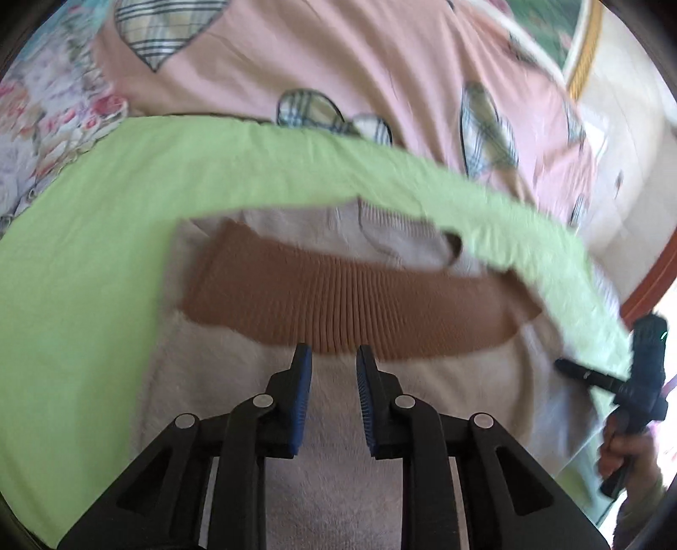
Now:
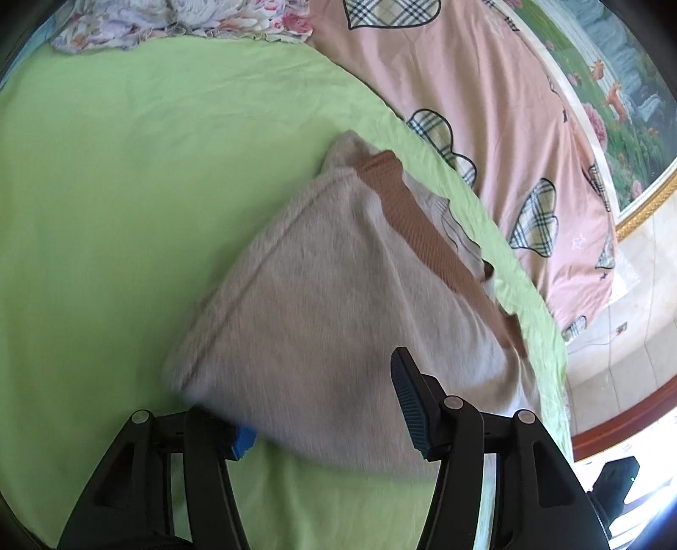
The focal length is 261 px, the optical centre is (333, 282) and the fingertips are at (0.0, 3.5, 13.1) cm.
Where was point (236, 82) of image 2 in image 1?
[57, 259]
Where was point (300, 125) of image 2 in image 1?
[126, 265]
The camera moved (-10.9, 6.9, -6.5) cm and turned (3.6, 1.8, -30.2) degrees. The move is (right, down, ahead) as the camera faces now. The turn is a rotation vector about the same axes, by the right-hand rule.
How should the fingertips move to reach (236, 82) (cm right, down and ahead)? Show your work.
In image 1: (57, 259)
Lens distortion: too large to triangulate
Depth ≈ 19.2 cm
Right of the camera ≈ -9.8 cm
Down from the camera ≈ -20.2 cm
From the fingertips = (right, down, depth) − fingertips = (-9.8, -20.2, 19.2) − (0.0, 3.5, 13.1) = (-9.8, -23.7, 6.1) cm
Between the fingers? no
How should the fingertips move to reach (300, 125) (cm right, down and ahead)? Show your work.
In image 1: (126, 265)
Lens distortion: too large to triangulate
Depth ≈ 22.0 cm
Right of the camera ≈ -3.2 cm
Down from the camera ≈ -15.4 cm
From the fingertips = (right, down, depth) − fingertips = (-3.2, -15.4, 22.0) − (0.0, 3.5, 13.1) = (-3.2, -18.9, 8.9) cm
Between the fingers? no
